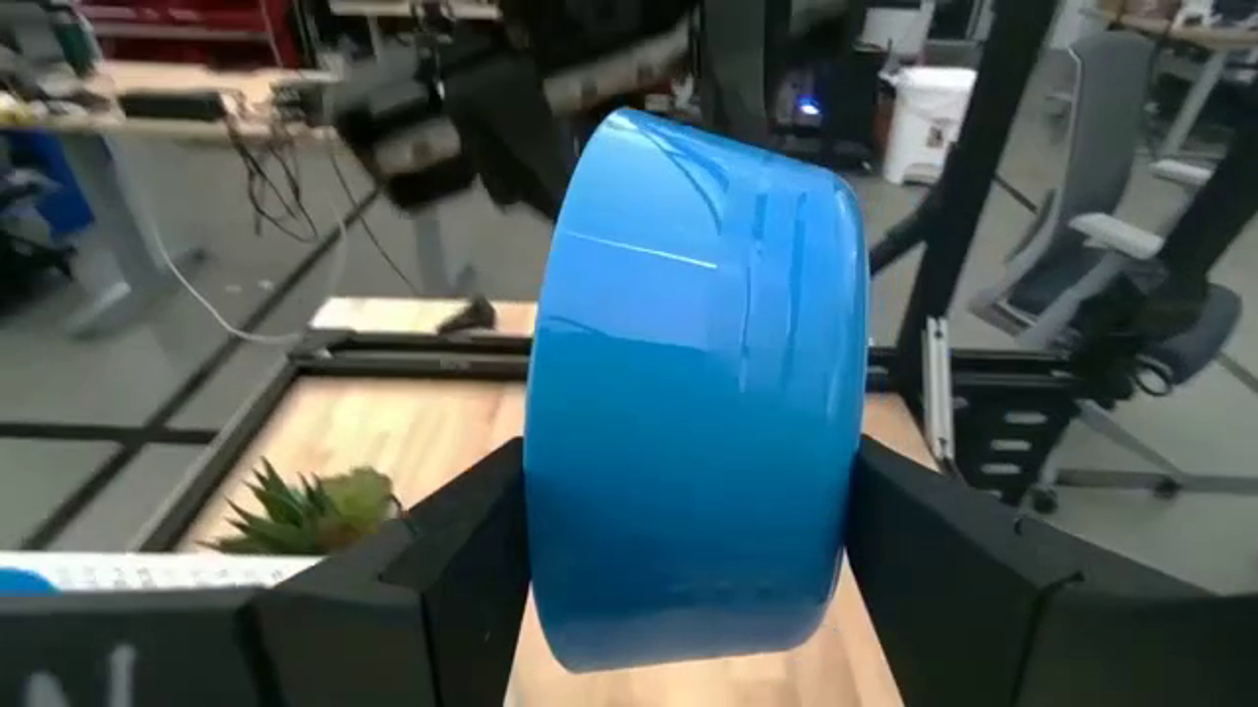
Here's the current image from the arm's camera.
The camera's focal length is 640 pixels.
Pushing the plain blue mini bowl located at (696, 374) to the small green potted plant moves it, in depth from the camera, farther
If the robot picked up the plain blue mini bowl located at (696, 374), it would carry it to the small green potted plant by moving it to the left in the frame.
In image terms, the vertical direction the plain blue mini bowl located at (696, 374) must move to reach the small green potted plant is down.
